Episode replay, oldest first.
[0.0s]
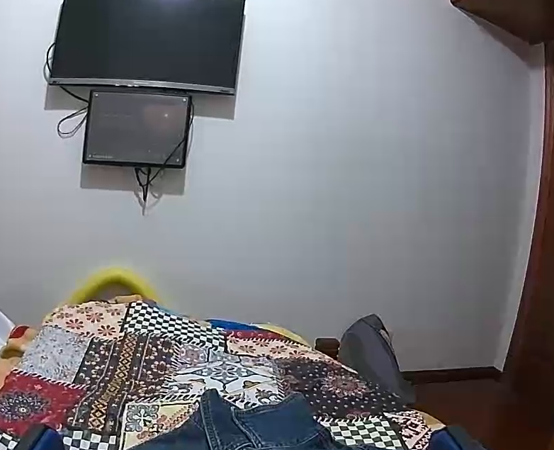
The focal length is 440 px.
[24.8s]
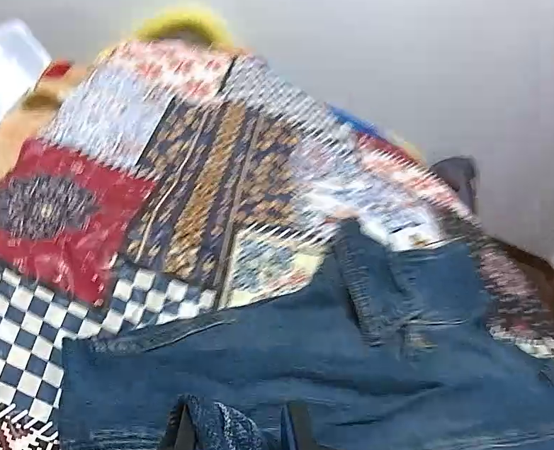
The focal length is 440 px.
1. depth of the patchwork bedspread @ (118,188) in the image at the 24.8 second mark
45 cm
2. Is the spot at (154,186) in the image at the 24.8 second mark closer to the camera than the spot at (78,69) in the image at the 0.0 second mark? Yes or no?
yes
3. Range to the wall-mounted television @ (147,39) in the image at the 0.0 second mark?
158 cm
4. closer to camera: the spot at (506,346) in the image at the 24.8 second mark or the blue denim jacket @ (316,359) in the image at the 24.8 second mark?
the blue denim jacket @ (316,359) in the image at the 24.8 second mark
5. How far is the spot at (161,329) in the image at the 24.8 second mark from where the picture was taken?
33 cm
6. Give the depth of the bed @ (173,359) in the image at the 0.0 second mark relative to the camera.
86 cm
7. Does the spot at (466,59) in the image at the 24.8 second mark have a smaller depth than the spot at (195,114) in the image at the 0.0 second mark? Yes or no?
yes
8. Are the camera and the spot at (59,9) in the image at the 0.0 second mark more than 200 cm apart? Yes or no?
no
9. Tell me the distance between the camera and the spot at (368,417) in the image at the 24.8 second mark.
28 cm
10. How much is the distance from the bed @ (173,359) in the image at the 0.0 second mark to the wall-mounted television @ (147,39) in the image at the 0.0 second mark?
129 cm
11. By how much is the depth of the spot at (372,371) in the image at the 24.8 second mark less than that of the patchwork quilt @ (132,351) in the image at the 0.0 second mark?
52 cm
